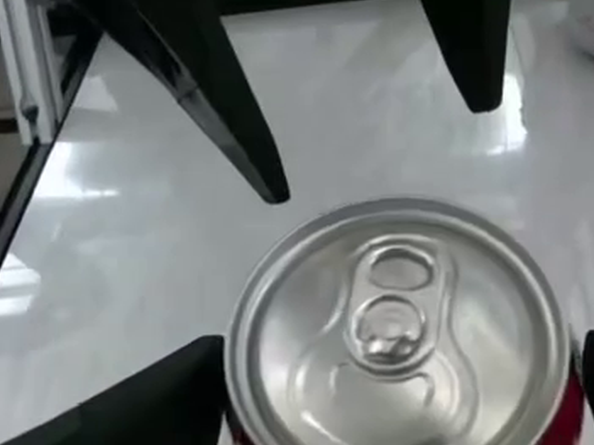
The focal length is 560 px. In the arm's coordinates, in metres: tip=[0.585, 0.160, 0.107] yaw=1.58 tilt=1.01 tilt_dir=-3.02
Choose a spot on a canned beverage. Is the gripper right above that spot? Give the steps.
Canned beverage: at (407, 391)
Where the gripper would land: (404, 370)
Offset right in the picture ~ 0.001 m
Offset up in the picture ~ -0.011 m
Picture right, in the arm's axes = (cos(yaw), sin(yaw)) = (cos(1.58), sin(1.58)) = (-0.009, 1.000)
Picture up, in the arm's axes = (-sin(yaw), cos(yaw)) = (-1.000, -0.009)
Move = offset right * picture right + offset up * picture up = 0.001 * (-0.009, 1.000) + (-0.011) * (-1.000, -0.009) = (0.011, 0.001) m
New position = tip + move = (0.585, 0.160) + (0.011, 0.001) = (0.596, 0.161) m
Length of the move = sqrt(0.011**2 + 0.001**2) = 0.011 m
Lined up (within 0.02 m)? 0.011 < 0.02, so yes
